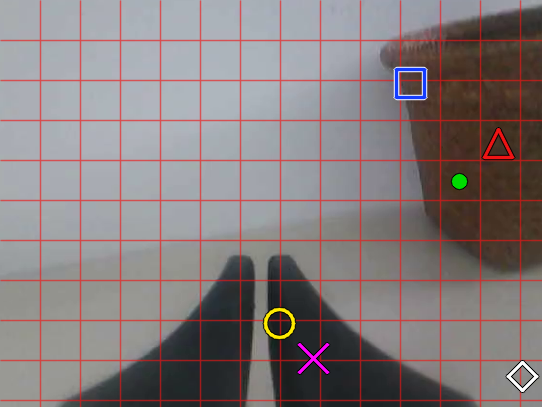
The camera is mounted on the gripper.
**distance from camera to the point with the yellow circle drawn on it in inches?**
About 3.2 in

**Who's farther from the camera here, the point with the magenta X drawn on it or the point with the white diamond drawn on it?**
The point with the white diamond drawn on it

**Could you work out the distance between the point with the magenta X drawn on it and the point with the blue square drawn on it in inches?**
About 19.2 in

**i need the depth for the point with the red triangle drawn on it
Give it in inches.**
About 18.2 in

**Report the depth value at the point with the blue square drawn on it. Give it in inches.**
About 20.0 in

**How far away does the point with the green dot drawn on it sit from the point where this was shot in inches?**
About 20.2 in

